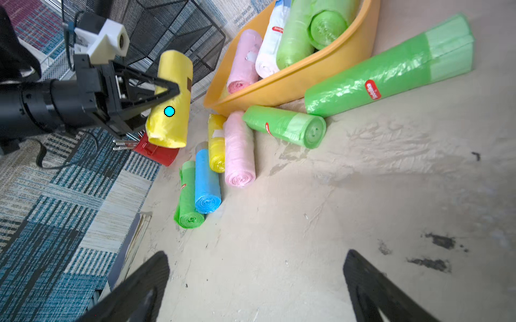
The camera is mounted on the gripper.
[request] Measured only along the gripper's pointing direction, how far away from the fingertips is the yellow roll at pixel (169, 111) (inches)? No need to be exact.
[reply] 8 inches
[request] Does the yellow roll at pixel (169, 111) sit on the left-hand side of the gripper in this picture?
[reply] yes
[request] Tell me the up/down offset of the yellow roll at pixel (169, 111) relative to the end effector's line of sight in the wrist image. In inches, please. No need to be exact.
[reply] up: 1 inch
